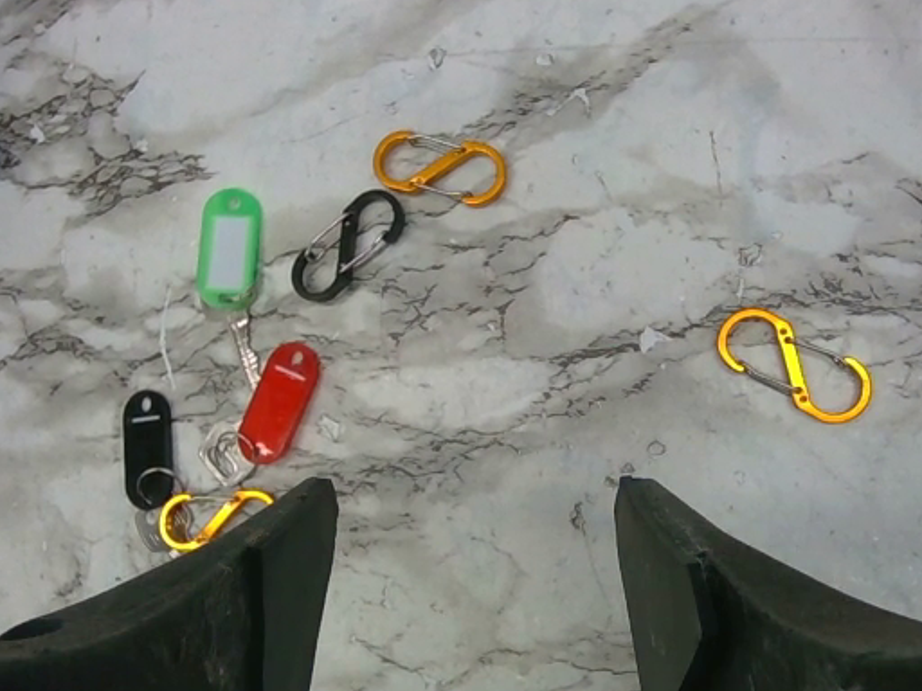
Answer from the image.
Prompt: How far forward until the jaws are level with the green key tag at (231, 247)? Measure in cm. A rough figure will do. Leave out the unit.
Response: 14

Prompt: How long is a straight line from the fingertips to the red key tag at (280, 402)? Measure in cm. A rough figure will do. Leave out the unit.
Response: 15

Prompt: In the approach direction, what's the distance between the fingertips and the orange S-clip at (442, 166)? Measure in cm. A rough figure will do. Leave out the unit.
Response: 15

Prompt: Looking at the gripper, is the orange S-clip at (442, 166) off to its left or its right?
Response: left

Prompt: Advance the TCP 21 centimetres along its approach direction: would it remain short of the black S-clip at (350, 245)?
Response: No.

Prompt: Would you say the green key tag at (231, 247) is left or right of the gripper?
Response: left

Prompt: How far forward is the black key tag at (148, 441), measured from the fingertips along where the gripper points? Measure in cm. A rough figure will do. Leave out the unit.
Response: 9

